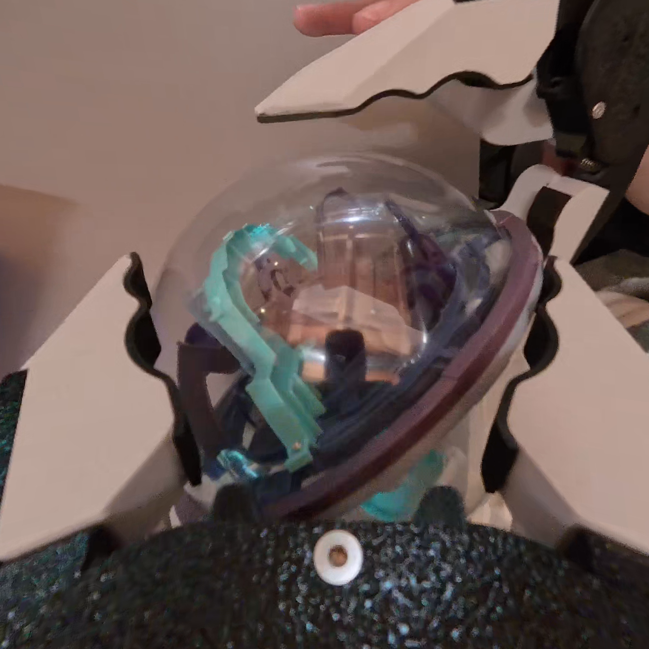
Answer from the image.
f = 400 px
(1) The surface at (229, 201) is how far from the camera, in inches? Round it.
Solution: 10 inches from the camera.
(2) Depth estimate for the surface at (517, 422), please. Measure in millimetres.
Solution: Approximately 73 millimetres.
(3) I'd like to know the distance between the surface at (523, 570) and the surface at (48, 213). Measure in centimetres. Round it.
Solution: Roughly 28 centimetres in a straight line.
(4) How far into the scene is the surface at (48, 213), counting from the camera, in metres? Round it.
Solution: Maybe 0.24 metres.
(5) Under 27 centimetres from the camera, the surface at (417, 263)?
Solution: Yes
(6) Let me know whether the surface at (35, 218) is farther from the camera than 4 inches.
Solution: Yes
